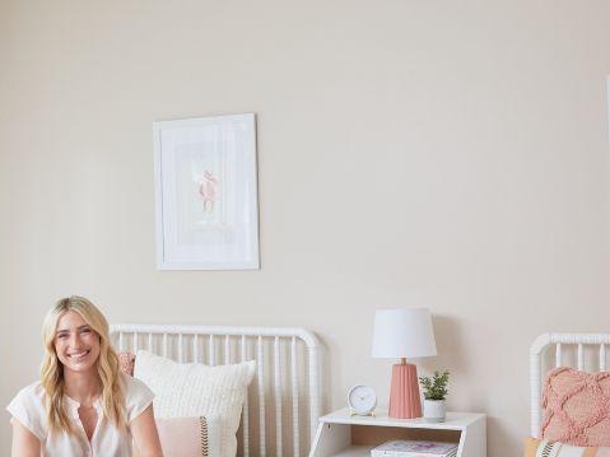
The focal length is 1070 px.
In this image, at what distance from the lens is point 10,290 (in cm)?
487

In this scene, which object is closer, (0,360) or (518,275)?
(518,275)

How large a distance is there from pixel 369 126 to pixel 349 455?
4.09 feet

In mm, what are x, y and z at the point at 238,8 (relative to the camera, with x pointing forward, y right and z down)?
(4375, -272, -905)

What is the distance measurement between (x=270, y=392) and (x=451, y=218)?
1024mm

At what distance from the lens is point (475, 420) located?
378 centimetres

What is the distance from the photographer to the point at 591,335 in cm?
369

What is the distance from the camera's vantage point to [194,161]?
4.44 metres

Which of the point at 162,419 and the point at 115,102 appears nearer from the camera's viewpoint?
the point at 162,419

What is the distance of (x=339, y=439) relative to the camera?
4.03m

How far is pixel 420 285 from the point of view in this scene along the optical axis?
4.04 m

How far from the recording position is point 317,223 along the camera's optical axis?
422cm

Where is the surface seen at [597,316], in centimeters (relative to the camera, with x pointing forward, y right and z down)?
(375, 102, 31)

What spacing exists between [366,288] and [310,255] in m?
0.27

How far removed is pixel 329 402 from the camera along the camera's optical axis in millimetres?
4219

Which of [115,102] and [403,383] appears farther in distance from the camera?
[115,102]

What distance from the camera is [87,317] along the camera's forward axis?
3.16 m

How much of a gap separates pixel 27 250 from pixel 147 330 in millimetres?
763

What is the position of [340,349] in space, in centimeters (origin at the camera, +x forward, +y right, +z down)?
(417, 14, 47)

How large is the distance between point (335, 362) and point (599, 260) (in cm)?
109

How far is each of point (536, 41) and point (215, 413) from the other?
179 cm
